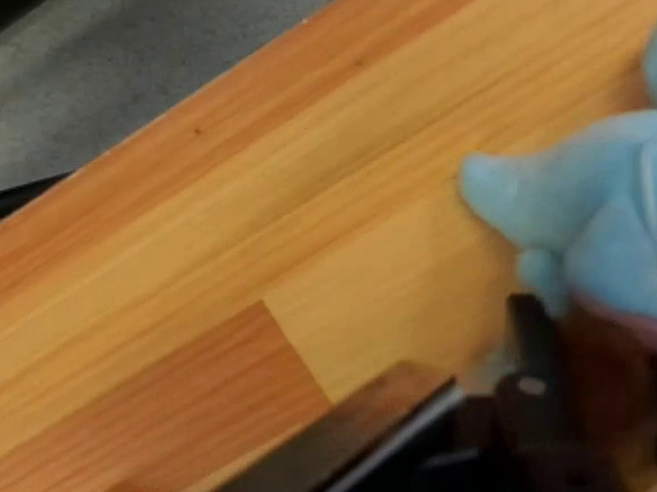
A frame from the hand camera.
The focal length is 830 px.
So which is further, the plushy seen at (621, 204) or the point at (114, 291)? Use a full sentence. Measured from the camera, the farther of the plushy seen at (621, 204) and the point at (114, 291) is the point at (114, 291).
Find the depth of the point at (506, 187). Tell me briefly. The depth of the point at (506, 187) is 16.8 centimeters.
What distance separates the point at (384, 198) from the camera? Tell me briefly. The point at (384, 198) is at a depth of 18.3 centimeters.
Let me know the depth of the point at (64, 331). Use a full sentence. The estimated depth of the point at (64, 331) from the camera is 20.9 centimeters.
Depth of the point at (61, 11) from the viewer? Use a full sentence. Along the camera's viewing axis, the point at (61, 11) is 78.7 centimeters out.
From where the camera stands, is the point at (204, 32) or the point at (648, 35) closer? Use a full sentence. Comparing how far the point at (204, 32) and the point at (648, 35) are from the camera, the nearer is the point at (648, 35).
